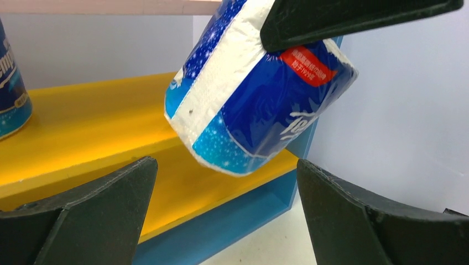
Q1. Quick one: lateral offset from the jaws to the blue-and-white paper towel roll at (249, 95)? (in cm)
A1. 1.5 to the right

Q2. Relative to the gripper, how far over to the left or right is the yellow board at (97, 126)? (in cm)
A2. 14.4 to the left

Q3. How much further along its pointing direction must the tool tip go to reach the level of the blue-and-white paper towel roll at (249, 95)? (in cm)
A3. 2.7

Q4. How much more forward travel do the fingers need to be level with the yellow board at (97, 126)? (in cm)
A4. 8.9

